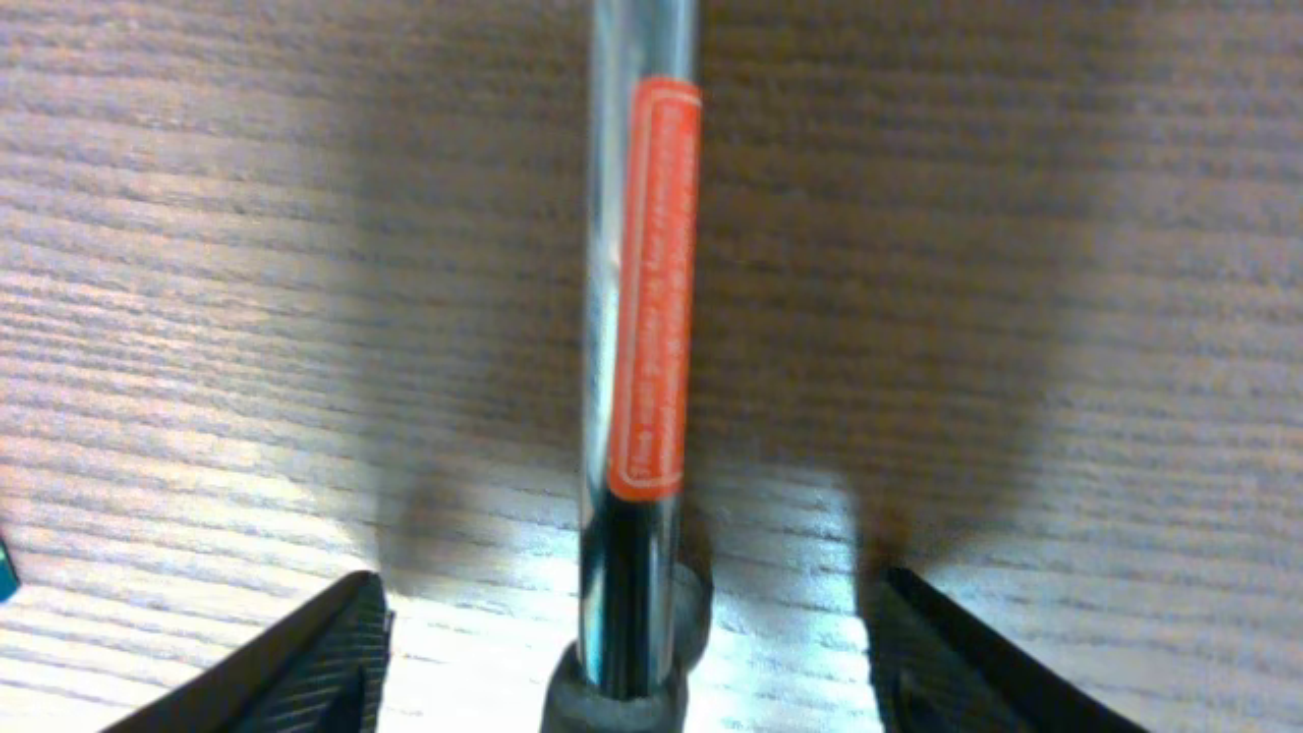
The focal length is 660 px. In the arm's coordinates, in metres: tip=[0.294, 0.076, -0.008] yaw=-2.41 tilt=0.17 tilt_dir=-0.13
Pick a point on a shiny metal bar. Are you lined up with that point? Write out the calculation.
Shiny metal bar: pixel (617, 589)
Where the gripper would land: (652, 582)
Gap right in the picture ≈ 0.000 m
Gap up in the picture ≈ 0.024 m
Picture right, in the arm's axes = (cos(yaw), sin(yaw)) = (cos(-2.41), sin(-2.41)) = (-0.744, -0.668)
Picture up, in the arm's axes = (-sin(yaw), cos(yaw)) = (0.668, -0.744)
Move = gap right × picture right + gap up × picture up = 0.000 × (-0.744, -0.668) + 0.024 × (0.668, -0.744) = (0.016, -0.018) m
Goal = tip + move = (0.294, 0.076) + (0.016, -0.018) = (0.310, 0.058) m
Distance to move = √(0.016² + (-0.018)²) = 0.024 m
Lined up (within 0.02 m)? 0.024 ≥ 0.02, so no
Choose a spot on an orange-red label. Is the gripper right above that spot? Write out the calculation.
Orange-red label: pixel (648, 410)
Where the gripper would land: (652, 582)
Gap right in the picture ≈ 0.003 m
Gap up in the picture ≈ 0.042 m
Picture right, in the arm's axes = (cos(yaw), sin(yaw)) = (cos(-2.41), sin(-2.41)) = (-0.744, -0.668)
Picture up, in the arm's axes = (-sin(yaw), cos(yaw)) = (0.668, -0.744)
Move = gap right × picture right + gap up × picture up = 0.003 × (-0.744, -0.668) + 0.042 × (0.668, -0.744) = (0.026, -0.033) m
Goal = tip + move = (0.294, 0.076) + (0.026, -0.033) = (0.320, 0.043) m
Distance to move = √(0.026² + (-0.033)²) = 0.042 m
Lined up (within 0.02 m)? 0.042 ≥ 0.02, so no
